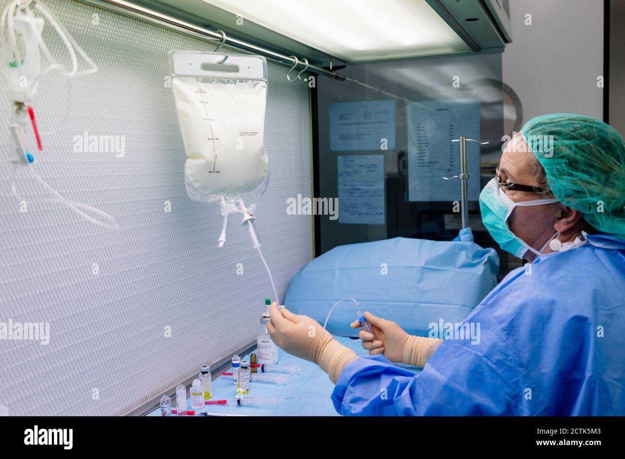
### What's the depth of the metal iv stand in this frame?
a. 329 cm
b. 225 cm
b

### Is the breadth of the white paper note on glass near [441, 148] smaller than 10 cm?
a. Yes
b. No
b

### What would a ruler say the white paper note on glass near [441, 148] is, lengthwise?
a. 42 cm
b. 61 cm
c. 28 cm
d. 90 cm
c

### Can you tell whether the iv bag is broader than 12 cm?
a. Yes
b. No
a

### Could you tell me how long the iv bag is in the real world?
a. 30 cm
b. 21 cm
a

### Tell me the distance from the camera to the white paper note on glass near [441, 148].
a. 25 cm
b. 52 cm
c. 233 cm
d. 110 cm
c

